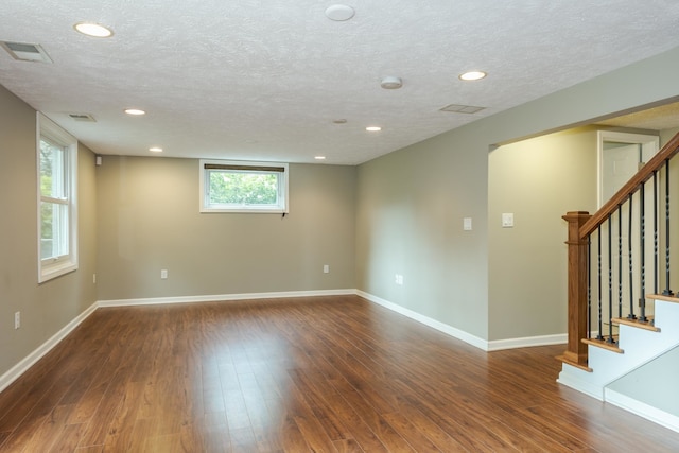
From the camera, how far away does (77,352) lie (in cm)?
401

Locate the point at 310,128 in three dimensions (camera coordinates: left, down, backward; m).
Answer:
(0.31, -1.02, -4.57)

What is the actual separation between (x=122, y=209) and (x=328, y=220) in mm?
3112

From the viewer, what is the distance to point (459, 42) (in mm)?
2426

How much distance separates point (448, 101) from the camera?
3.56 metres

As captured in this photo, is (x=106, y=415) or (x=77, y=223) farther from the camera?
(x=77, y=223)

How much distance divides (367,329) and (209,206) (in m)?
3.30

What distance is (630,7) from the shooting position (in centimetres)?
204

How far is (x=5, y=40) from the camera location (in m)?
2.38

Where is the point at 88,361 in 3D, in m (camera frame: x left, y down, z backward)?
(2.17, 1.16, -3.77)

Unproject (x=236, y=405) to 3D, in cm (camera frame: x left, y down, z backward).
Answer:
(67, 117, -284)

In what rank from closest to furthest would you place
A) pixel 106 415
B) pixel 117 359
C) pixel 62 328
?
pixel 106 415
pixel 117 359
pixel 62 328

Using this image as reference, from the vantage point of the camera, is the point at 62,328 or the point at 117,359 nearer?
the point at 117,359

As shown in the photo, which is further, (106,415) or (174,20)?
(106,415)

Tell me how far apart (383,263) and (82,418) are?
4.38 m

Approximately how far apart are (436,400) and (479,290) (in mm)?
1544

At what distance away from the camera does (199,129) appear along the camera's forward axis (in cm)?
459

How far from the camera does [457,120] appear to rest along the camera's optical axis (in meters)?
4.19

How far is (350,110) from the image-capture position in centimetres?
384

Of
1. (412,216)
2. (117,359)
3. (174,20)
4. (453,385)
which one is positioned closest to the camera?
(174,20)

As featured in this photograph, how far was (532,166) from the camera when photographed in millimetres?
4234

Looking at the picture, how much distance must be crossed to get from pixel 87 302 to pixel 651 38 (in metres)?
6.29

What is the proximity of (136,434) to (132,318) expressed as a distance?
3.33m
